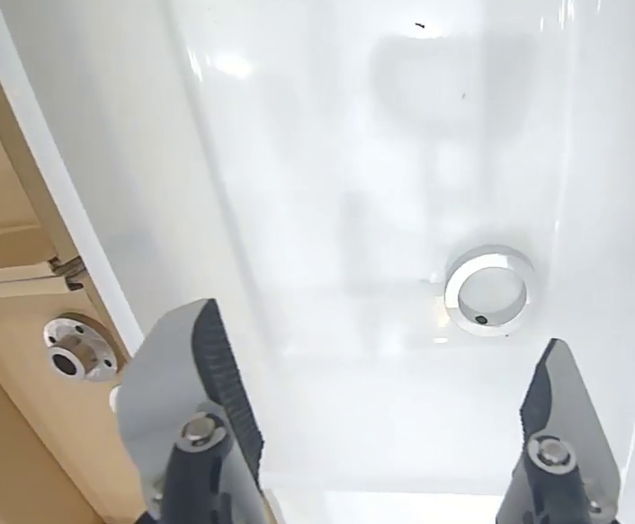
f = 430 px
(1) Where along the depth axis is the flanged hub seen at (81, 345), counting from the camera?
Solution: 31.3 cm
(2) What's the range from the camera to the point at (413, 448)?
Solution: 29.1 cm
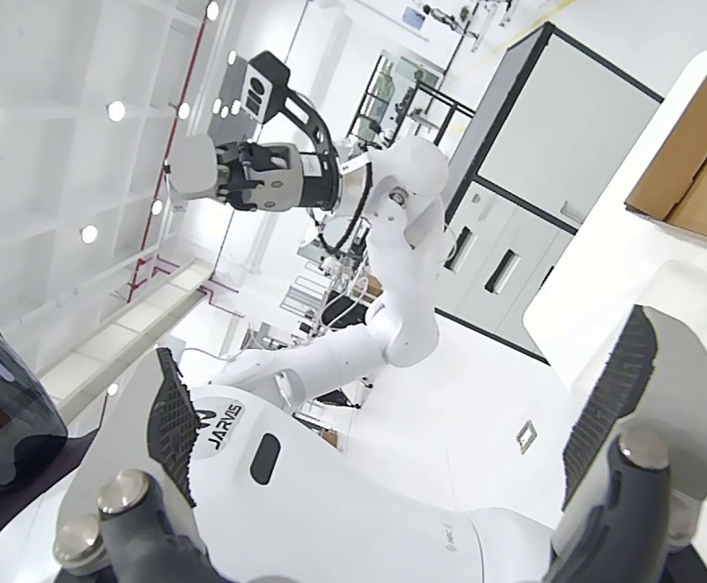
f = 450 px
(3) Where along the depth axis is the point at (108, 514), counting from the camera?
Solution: 8.1 cm
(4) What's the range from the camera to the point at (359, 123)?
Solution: 562.7 cm
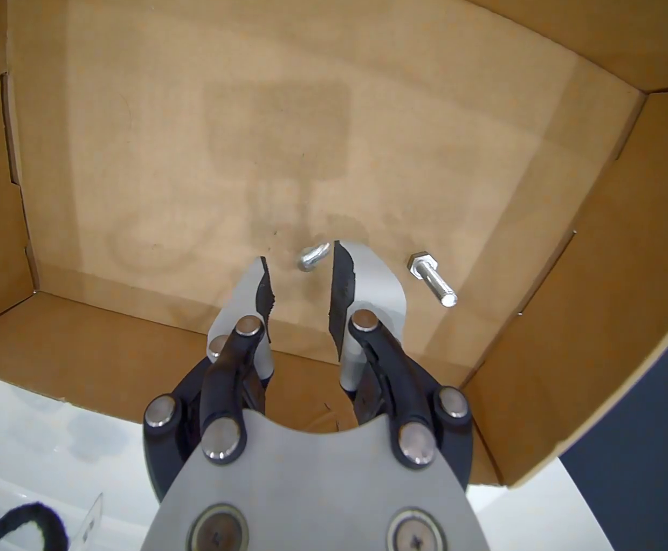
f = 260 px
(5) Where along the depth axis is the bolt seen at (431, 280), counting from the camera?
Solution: 12.6 cm
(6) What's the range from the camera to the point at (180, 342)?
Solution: 15.7 cm
